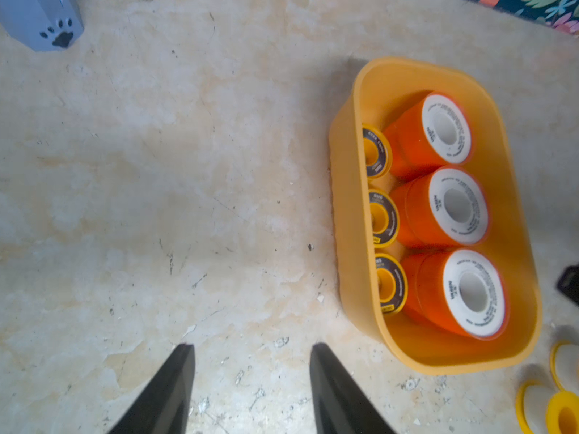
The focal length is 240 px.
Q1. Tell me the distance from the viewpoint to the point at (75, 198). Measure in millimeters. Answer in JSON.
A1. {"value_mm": 178}

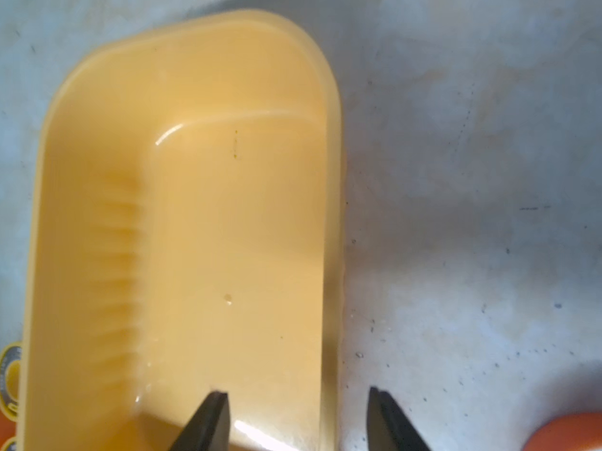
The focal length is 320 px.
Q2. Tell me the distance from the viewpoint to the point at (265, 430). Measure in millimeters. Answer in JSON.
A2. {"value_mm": 180}

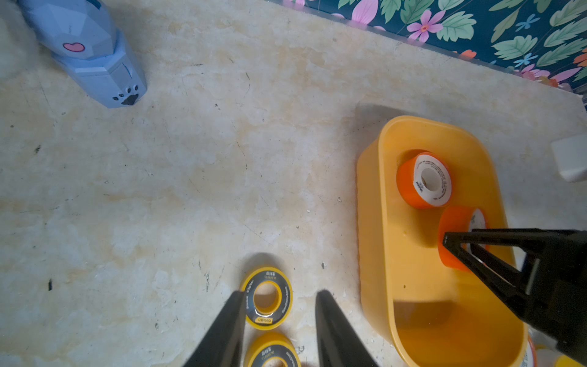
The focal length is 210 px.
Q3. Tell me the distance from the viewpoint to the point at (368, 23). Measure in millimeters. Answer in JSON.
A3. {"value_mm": 388}

